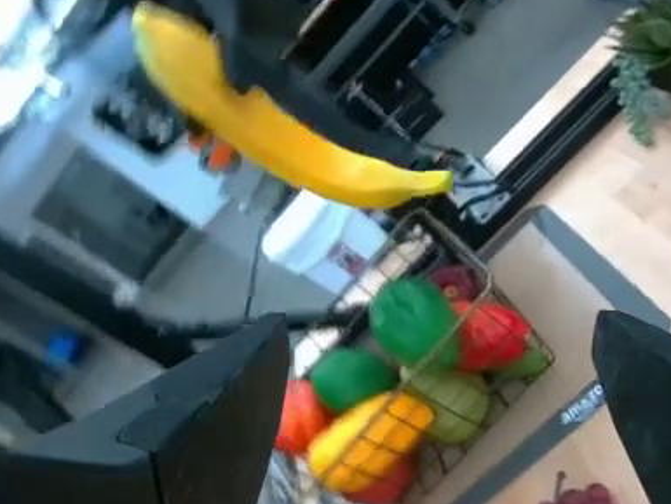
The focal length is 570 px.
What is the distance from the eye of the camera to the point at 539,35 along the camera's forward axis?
3029 mm

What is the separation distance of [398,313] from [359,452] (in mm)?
121

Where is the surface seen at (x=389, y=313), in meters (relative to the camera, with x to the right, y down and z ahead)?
(0.045, 0.050, 0.460)

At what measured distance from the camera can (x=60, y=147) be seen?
5224 millimetres

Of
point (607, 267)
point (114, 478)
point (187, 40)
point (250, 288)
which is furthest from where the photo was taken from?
point (250, 288)

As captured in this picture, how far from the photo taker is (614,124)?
627 millimetres

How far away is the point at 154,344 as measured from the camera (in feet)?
2.38

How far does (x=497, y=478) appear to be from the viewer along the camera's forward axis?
0.47m

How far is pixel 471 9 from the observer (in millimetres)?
4072

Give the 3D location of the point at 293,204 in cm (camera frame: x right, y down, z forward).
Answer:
(-18.2, -21.3, 257.1)

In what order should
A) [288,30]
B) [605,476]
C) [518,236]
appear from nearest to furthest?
1. [288,30]
2. [605,476]
3. [518,236]

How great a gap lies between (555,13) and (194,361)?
11.572 feet

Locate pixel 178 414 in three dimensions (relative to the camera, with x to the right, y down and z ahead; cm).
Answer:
(-1.8, 1.9, 6.8)

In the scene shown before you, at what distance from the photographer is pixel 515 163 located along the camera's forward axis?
718 mm

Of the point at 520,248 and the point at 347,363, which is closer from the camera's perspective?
the point at 347,363

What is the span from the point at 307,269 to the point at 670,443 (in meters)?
2.36

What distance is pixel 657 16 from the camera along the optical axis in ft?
1.66

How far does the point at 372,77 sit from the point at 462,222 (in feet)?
11.51

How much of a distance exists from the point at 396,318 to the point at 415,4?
13.104 feet

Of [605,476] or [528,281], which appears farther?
[528,281]

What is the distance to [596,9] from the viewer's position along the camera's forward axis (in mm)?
2677

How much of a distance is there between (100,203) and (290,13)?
219.59 inches
